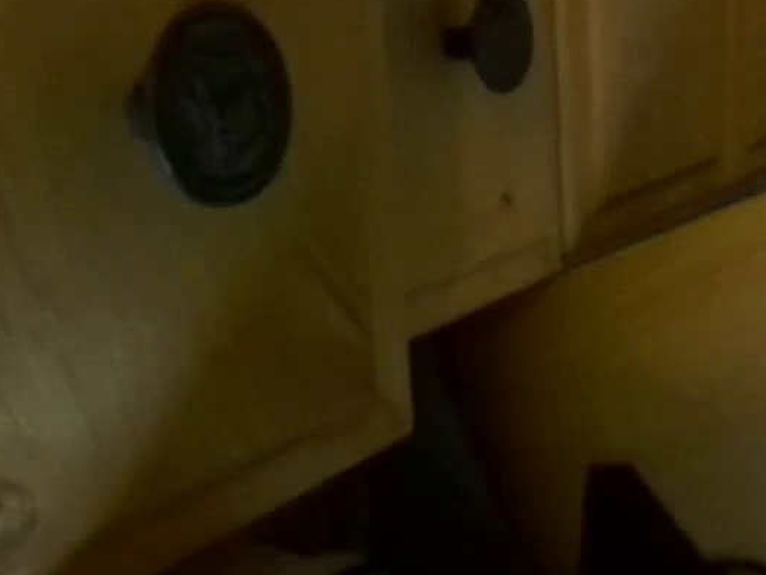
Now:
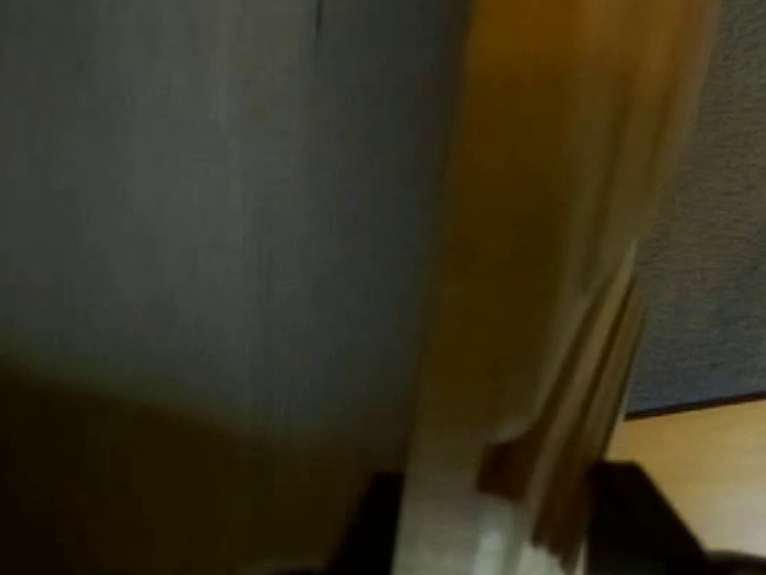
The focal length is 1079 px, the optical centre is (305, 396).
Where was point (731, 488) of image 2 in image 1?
out of view
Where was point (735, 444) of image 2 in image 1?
out of view
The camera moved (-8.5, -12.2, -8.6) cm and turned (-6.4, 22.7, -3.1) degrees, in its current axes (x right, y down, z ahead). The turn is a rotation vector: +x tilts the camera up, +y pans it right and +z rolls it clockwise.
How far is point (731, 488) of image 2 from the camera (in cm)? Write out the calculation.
Same point in image 1: out of view, so can't triangulate
Estimated depth ~ 44.9 cm
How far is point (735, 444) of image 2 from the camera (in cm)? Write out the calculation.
Same point in image 1: out of view, so can't triangulate
Estimated depth ~ 44.3 cm
